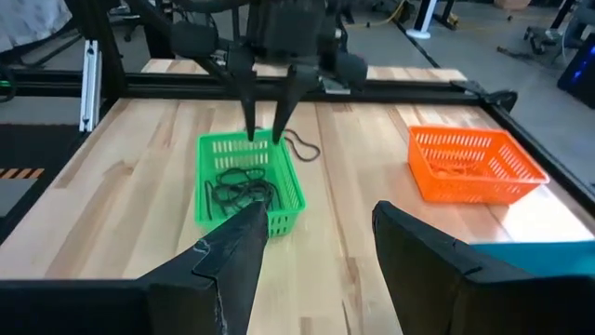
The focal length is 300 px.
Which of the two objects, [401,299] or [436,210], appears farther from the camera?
[436,210]

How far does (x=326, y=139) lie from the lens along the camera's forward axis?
1.670 feet

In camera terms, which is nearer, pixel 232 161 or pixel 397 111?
pixel 232 161

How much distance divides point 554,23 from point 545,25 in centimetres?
48.9

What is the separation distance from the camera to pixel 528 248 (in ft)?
0.952

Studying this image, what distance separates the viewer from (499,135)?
45.0 cm

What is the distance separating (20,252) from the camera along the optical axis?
31.7 centimetres

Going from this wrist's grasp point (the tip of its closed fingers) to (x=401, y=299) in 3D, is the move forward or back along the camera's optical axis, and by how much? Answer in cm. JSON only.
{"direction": "back", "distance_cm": 2.4}

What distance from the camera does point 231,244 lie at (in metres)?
0.072

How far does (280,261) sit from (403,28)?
165.82 inches

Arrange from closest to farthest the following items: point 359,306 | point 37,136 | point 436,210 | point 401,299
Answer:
point 401,299
point 359,306
point 436,210
point 37,136

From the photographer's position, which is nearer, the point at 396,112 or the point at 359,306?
the point at 359,306

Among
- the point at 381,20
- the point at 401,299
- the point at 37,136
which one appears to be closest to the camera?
the point at 401,299

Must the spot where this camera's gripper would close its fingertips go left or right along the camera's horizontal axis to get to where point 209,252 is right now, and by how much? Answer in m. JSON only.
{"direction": "left", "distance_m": 0.030}

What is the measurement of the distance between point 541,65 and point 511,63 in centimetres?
31.9

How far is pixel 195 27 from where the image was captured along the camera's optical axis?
0.258 metres

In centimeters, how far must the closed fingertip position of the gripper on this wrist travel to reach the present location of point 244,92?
21.1

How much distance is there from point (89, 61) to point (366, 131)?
18.94 inches

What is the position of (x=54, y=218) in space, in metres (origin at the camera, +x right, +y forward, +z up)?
(-0.284, 0.353, -0.063)

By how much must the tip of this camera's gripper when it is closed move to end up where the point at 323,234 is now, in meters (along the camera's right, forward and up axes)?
(0.023, 0.252, -0.064)

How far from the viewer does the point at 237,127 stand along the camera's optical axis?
520 mm

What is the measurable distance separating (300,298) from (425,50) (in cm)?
362.4

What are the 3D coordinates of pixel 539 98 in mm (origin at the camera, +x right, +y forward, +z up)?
(2116, 2608, 577)

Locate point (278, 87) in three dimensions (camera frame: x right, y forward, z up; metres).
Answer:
(-0.034, 0.592, 0.149)

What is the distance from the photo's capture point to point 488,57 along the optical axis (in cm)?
329.9

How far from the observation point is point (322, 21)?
9.26 inches

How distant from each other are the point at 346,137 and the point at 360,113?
86 mm
